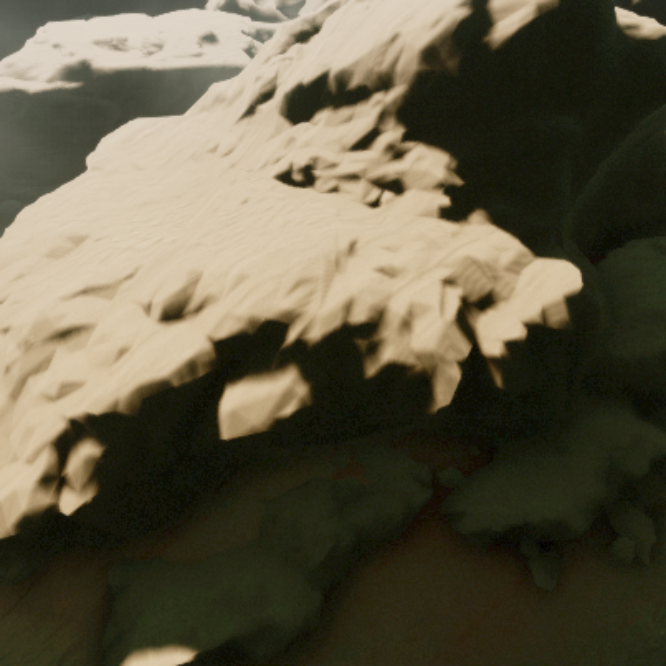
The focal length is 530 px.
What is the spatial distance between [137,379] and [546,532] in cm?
904

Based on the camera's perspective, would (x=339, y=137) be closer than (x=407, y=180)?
No

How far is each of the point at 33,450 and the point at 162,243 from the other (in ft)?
19.2

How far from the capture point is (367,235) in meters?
12.3

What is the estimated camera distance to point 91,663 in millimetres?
11731

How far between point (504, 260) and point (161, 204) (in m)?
11.3

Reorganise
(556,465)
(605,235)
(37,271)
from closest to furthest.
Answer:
(556,465)
(37,271)
(605,235)

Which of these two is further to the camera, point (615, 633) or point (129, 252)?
point (129, 252)

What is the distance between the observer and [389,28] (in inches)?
528

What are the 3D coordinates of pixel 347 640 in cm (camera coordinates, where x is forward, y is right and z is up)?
(1123, 21, -576)

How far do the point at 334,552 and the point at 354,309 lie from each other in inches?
199

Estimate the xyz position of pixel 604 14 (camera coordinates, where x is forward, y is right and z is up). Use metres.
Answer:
(11.40, 6.01, 7.13)

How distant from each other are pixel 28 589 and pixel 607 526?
1325cm

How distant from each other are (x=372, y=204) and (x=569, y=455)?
7.35 metres

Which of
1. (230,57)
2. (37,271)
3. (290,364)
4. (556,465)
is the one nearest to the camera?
(290,364)

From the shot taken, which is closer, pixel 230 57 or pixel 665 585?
pixel 665 585

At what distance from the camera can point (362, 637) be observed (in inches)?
442

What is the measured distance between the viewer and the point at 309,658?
36.5 ft

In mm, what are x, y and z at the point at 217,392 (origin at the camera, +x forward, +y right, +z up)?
(11678, -2565, -1222)

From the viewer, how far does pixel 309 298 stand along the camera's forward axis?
11189 millimetres

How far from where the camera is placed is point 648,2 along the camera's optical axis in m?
28.5

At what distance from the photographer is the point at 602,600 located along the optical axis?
37.7ft

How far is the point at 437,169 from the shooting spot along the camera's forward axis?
41.6 feet
